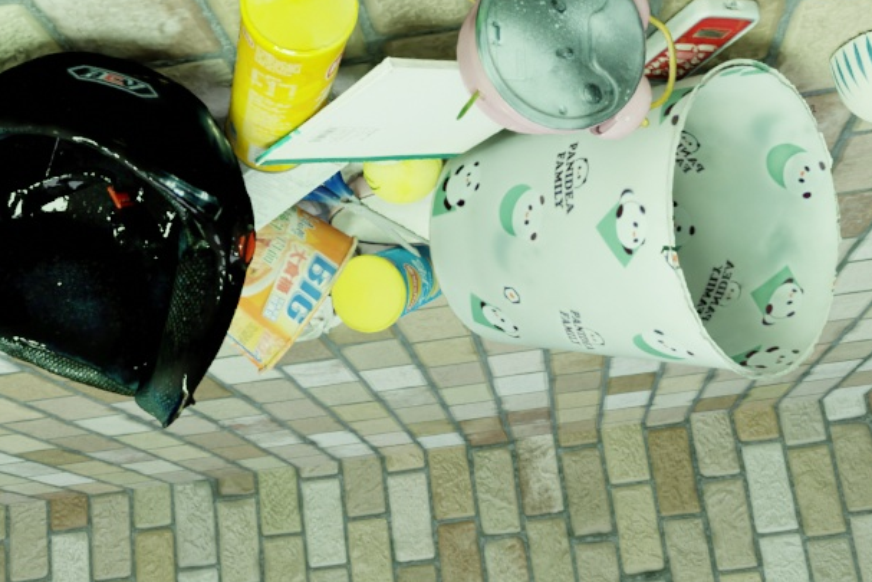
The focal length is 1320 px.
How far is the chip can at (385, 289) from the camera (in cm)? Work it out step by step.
Edges: (332, 304), (433, 275)
Physical span across the line of sight ≈ 10.5 cm
Span in pixels = √((433 − 332)² + (304 − 275)²) = 105 px
Depth = focal length × physical span / span in pixels = 1320 × 10.5 / 105 = 132.0 cm
